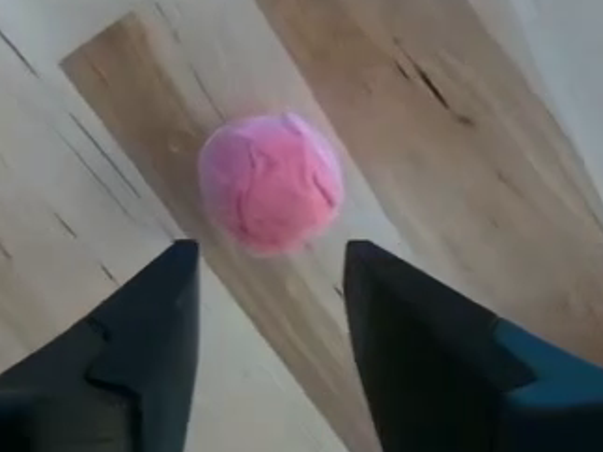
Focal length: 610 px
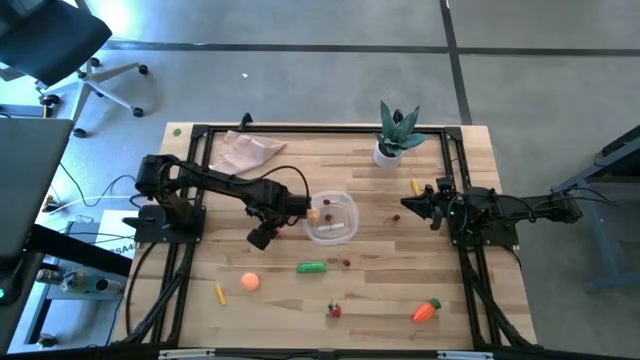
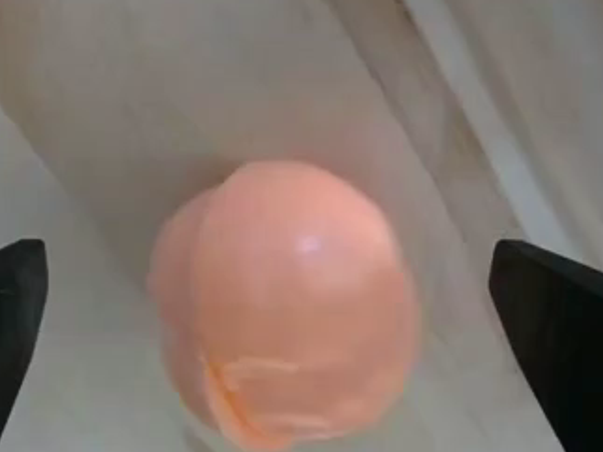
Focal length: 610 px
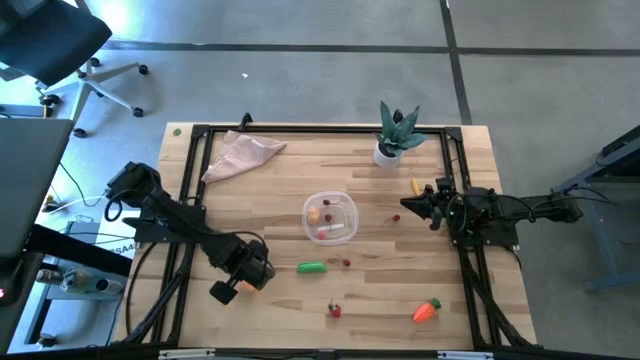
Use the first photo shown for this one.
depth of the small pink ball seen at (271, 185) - 0.121 metres
